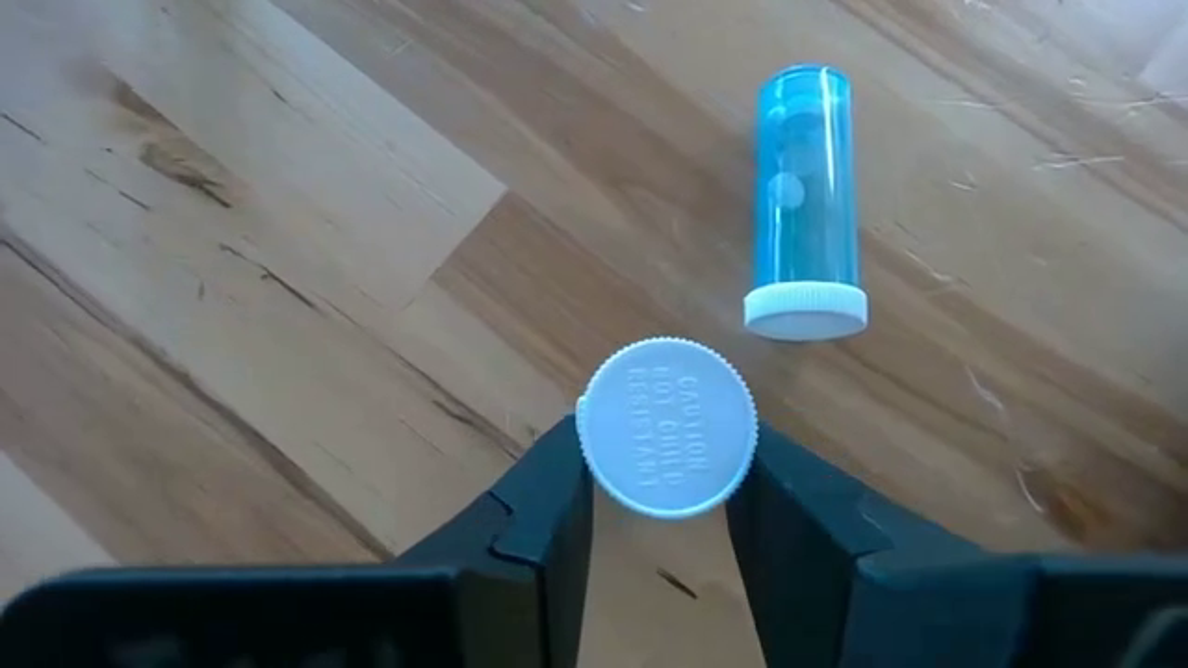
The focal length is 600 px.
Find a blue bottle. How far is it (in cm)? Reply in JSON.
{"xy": [808, 197], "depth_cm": 13.6}
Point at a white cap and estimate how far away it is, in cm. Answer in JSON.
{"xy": [667, 425], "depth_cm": 8.7}
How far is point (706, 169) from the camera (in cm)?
16.3
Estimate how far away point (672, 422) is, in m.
0.087
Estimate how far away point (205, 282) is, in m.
0.159
